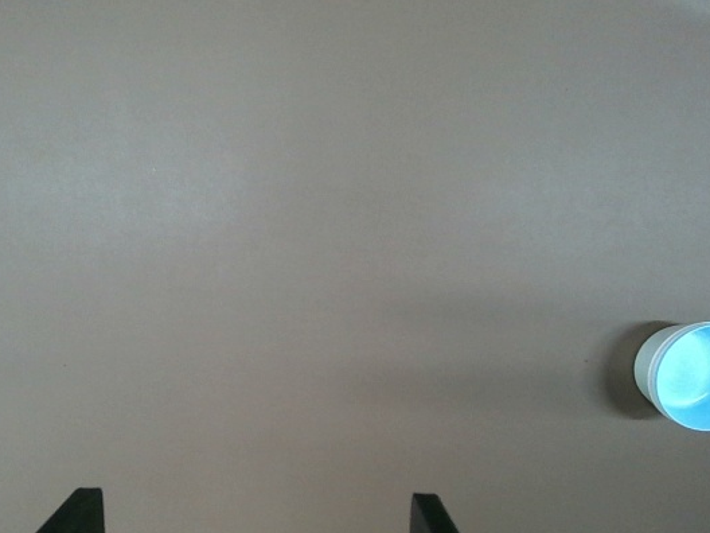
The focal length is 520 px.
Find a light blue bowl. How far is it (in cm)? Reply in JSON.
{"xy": [677, 361], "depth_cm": 58.6}
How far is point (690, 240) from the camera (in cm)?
59.4
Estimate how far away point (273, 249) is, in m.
0.605
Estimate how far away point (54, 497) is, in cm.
65.4
